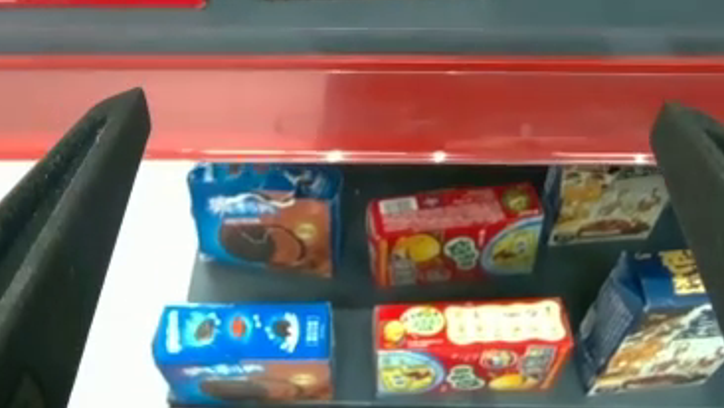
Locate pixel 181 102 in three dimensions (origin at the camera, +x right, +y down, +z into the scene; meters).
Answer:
(-0.063, -0.036, 0.223)

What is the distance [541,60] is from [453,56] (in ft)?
0.097

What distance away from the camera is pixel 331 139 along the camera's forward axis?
23.0cm

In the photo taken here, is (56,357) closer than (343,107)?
Yes

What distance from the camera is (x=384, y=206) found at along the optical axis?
55.8cm

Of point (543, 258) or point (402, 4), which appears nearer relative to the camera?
point (402, 4)

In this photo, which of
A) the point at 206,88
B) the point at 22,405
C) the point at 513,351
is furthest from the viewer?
the point at 513,351

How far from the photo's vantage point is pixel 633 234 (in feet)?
1.990

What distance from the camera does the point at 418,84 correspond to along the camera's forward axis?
22.0 cm

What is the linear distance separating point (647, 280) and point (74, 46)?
0.397 meters

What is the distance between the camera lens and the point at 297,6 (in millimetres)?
229

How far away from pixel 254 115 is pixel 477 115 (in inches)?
3.07

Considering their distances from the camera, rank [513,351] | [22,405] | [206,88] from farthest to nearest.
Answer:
1. [513,351]
2. [206,88]
3. [22,405]

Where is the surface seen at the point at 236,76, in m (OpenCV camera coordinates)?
(-0.042, -0.044, 0.218)

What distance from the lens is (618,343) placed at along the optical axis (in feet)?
1.607

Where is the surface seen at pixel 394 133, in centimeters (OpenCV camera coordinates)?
(1.2, -2.5, 22.9)

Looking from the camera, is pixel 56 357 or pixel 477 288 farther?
pixel 477 288

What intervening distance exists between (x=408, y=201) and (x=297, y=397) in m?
0.183

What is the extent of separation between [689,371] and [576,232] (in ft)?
0.470

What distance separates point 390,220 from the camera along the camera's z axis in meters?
0.551

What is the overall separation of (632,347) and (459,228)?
0.156 meters

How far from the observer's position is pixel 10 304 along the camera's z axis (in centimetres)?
7.9

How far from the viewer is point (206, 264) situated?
596 millimetres
